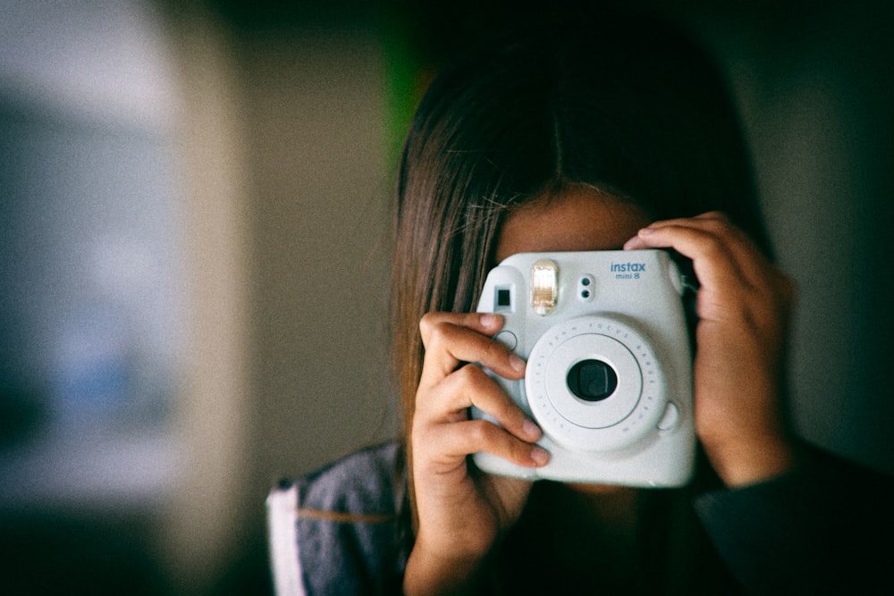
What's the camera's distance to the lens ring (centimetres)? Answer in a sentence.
The lens ring sits about 29.7cm away.
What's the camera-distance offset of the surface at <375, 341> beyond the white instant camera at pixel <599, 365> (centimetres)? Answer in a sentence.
The surface at <375, 341> is 14.6cm farther back.
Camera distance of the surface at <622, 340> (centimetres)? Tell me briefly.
29.9cm.
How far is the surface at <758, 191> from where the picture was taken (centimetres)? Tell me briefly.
32.3cm or so.
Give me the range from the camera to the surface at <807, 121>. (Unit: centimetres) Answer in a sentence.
It's 30.6cm away.
